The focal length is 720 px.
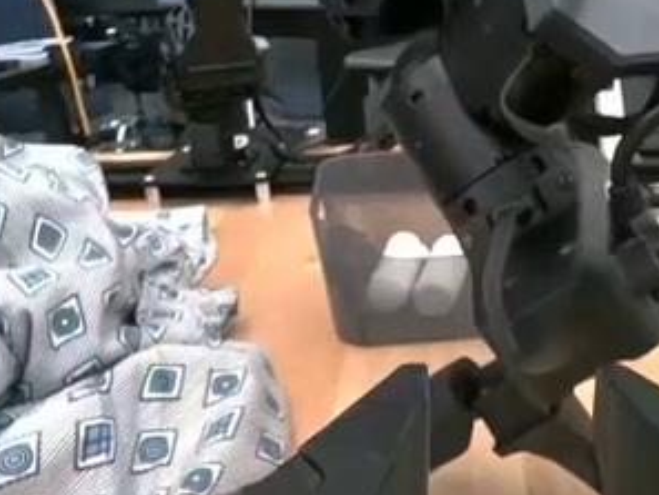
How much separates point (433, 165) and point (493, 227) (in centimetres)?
3.0

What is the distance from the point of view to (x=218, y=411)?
29.9 cm

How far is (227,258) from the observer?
0.541 meters

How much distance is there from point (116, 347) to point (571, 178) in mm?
212

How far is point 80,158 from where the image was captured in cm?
39.3

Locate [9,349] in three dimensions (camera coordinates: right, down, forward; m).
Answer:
(-0.128, 0.042, 0.313)

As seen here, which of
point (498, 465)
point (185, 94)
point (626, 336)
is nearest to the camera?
point (626, 336)

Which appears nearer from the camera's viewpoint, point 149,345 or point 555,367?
point 555,367

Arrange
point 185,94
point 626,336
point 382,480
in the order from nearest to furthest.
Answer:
1. point 382,480
2. point 626,336
3. point 185,94

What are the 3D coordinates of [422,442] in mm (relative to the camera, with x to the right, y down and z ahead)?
(12, 25, 90)

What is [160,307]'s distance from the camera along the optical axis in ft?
1.248

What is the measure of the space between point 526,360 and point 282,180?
454 millimetres

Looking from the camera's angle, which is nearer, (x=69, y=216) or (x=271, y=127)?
(x=69, y=216)

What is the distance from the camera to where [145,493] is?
278 mm

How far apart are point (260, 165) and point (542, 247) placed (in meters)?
0.487

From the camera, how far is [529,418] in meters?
0.258

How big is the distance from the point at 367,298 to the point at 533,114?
0.187 meters

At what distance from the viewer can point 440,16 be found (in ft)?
0.797

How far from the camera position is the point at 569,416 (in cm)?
26.0

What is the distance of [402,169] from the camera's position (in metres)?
0.468

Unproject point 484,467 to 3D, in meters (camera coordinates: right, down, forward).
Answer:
(0.067, 0.095, 0.302)

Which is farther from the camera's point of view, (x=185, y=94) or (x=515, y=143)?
(x=185, y=94)

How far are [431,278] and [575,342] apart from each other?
0.155 m
